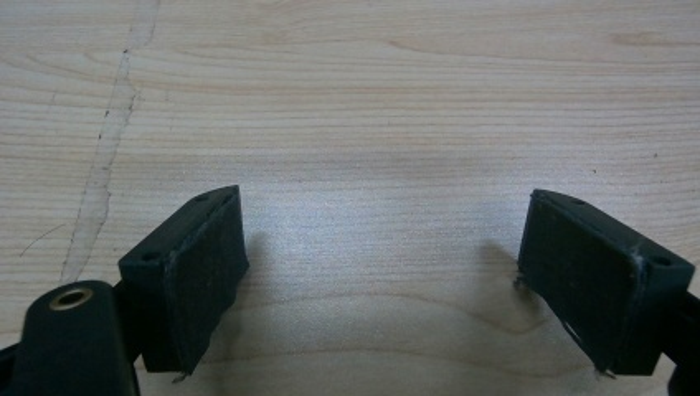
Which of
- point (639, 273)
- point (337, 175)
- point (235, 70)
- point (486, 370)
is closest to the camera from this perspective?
point (639, 273)

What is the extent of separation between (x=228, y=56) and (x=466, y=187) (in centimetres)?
11.8

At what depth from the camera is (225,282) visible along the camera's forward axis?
0.085m

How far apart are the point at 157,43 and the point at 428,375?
0.583ft

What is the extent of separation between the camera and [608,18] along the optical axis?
6.77 inches

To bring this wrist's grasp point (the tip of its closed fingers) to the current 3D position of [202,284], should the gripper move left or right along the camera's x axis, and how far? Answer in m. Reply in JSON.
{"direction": "left", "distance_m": 0.040}

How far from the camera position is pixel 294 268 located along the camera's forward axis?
0.123 metres

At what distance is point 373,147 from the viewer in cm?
14.2

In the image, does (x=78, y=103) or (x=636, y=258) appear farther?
(x=78, y=103)

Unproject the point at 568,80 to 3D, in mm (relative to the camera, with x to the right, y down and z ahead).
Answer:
(96, -52, 157)

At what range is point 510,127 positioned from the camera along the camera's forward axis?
0.480ft

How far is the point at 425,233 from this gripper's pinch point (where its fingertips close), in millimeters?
23

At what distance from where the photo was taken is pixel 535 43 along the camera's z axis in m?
0.165

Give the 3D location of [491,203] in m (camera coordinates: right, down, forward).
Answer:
(0.052, 0.002, 0.133)

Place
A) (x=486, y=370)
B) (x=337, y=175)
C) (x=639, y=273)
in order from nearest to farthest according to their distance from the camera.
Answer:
(x=639, y=273)
(x=486, y=370)
(x=337, y=175)

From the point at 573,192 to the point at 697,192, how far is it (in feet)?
0.152

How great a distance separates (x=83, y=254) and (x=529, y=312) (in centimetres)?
15.2

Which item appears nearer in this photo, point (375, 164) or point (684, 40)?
point (375, 164)

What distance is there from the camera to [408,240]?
0.416ft

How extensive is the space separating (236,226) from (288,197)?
4.3 cm

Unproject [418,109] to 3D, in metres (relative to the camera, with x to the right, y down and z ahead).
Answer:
(0.028, -0.037, 0.149)

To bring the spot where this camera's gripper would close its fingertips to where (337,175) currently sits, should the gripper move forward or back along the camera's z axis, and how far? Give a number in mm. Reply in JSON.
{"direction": "forward", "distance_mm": 23}

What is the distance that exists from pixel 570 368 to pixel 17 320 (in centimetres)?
17.6

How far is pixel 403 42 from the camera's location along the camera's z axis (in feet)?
0.541

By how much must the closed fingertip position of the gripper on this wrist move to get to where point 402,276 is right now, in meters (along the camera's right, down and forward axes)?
(0.008, 0.019, 0.008)

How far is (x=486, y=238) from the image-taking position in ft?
0.419
